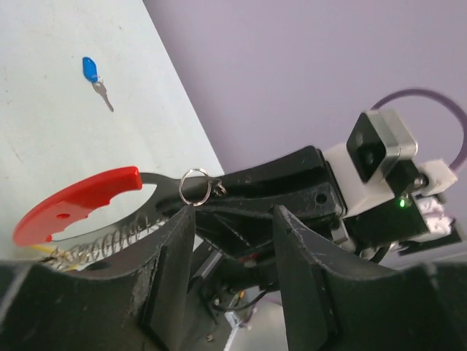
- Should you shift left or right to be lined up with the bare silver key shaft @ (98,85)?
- left
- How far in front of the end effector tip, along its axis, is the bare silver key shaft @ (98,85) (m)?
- approximately 0.324 metres
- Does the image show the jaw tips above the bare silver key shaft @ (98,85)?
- no
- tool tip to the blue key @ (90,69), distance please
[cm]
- approximately 42.5 centimetres
